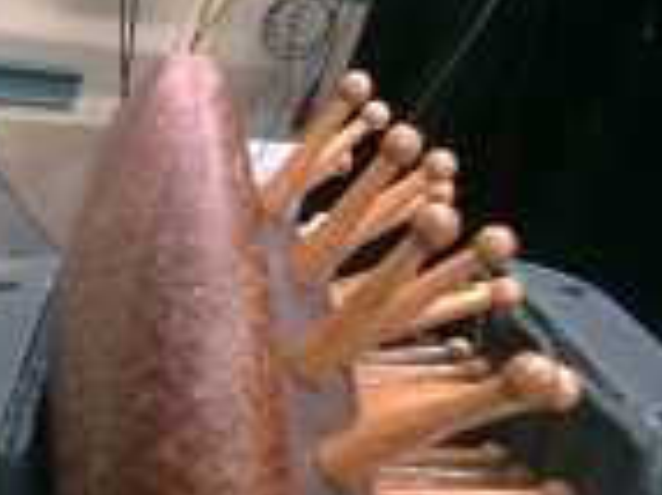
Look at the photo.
[request] Does the hairbrush near <182, 469> fall at a range of less than 1 in from the camera?
[reply] no
[request] What distance is pixel <585, 307> from the camera at in inches? No need to be exact.
[reply] 4 in
[request] How much distance separates the camera from pixel <483, 187> in inches? No need to be exact.
[reply] 58 in
[request] Quick one: pixel <173, 488> or pixel <562, 80>, which is farther out from the camera?
[reply] pixel <562, 80>
[request] How far apart are pixel <483, 187> and the hairbrush near <182, 469> in real space, point to point in inches? No need to be exact.
[reply] 56 in
